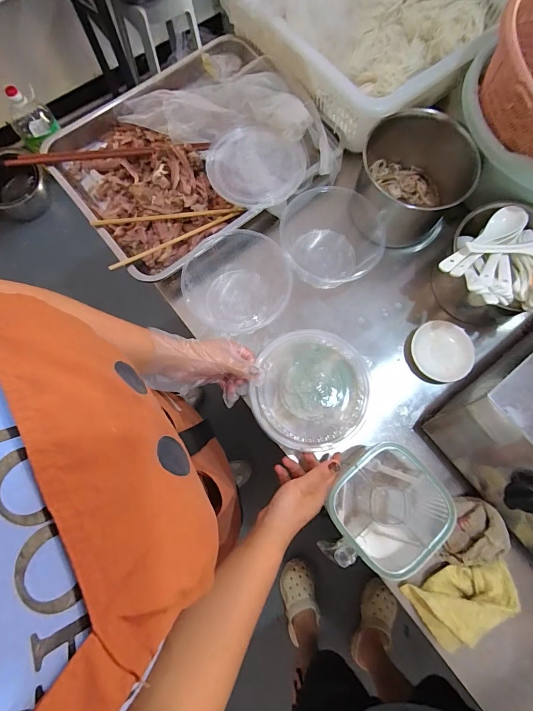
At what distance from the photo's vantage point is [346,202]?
0.625 metres

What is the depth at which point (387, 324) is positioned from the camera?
0.580 metres

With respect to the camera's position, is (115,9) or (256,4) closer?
(256,4)

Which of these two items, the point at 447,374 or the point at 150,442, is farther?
the point at 447,374

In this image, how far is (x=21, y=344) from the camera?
0.642ft

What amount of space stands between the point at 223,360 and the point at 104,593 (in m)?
0.300

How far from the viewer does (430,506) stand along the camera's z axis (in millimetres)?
482

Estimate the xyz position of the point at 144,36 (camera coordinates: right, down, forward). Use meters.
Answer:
(-0.496, -1.297, 1.402)

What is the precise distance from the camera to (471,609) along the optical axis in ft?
1.444

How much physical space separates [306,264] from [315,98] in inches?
12.17

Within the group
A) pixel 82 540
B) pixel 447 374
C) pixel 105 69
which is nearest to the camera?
pixel 82 540

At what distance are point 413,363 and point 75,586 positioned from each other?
516mm

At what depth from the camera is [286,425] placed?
0.458 meters

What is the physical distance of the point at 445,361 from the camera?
1.839 feet

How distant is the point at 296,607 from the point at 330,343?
102.1cm

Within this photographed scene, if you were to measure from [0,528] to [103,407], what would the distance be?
8.1cm

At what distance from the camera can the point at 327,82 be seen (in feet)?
1.908

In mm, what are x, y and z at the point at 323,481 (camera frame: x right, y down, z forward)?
(68, 151, 413)

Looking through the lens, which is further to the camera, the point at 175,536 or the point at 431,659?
the point at 431,659

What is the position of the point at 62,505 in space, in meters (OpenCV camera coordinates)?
(-0.101, 0.074, 0.170)

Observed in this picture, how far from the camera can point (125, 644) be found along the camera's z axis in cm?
16.3

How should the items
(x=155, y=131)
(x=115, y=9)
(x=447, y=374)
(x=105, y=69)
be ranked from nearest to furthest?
(x=447, y=374) < (x=155, y=131) < (x=115, y=9) < (x=105, y=69)

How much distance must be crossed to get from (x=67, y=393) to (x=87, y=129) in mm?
643
